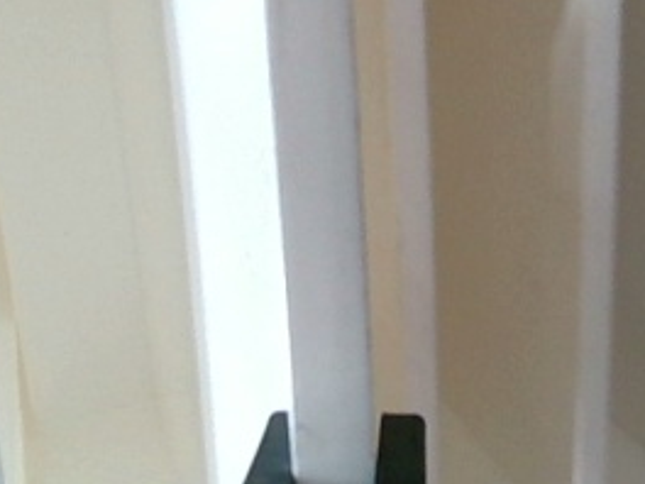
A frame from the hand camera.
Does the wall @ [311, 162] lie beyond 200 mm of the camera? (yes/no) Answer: No
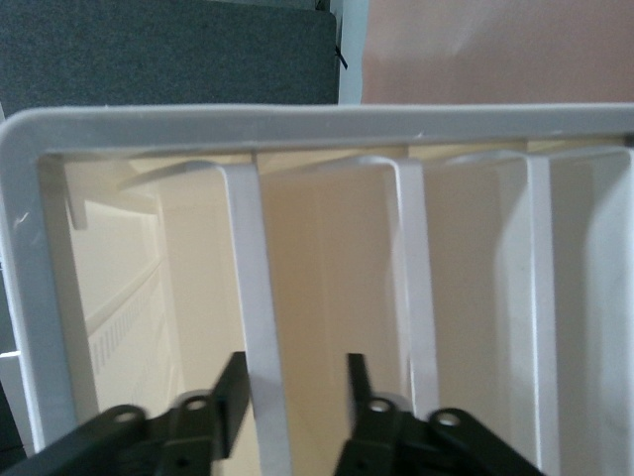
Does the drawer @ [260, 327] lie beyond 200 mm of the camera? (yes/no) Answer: No
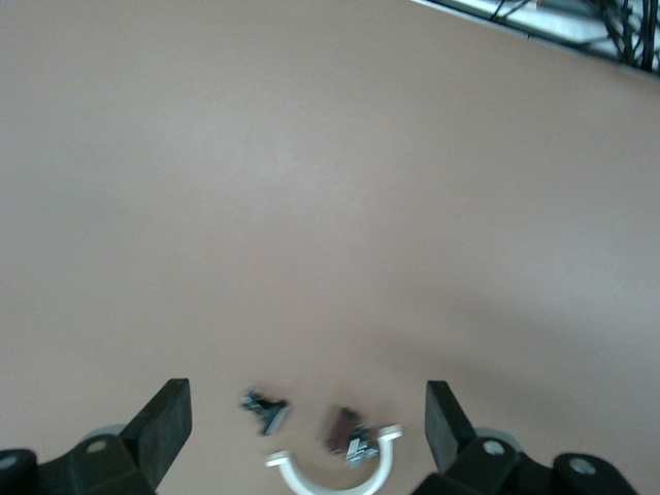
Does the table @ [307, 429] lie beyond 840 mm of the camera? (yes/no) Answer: No
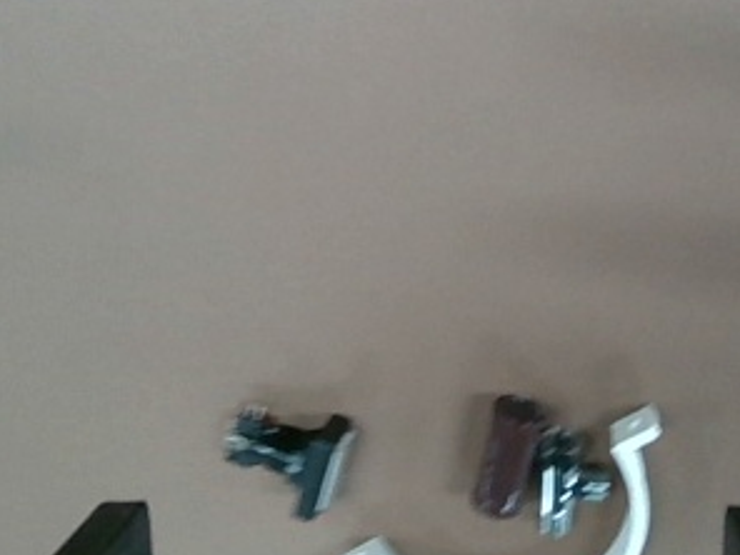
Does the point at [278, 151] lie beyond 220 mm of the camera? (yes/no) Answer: Yes
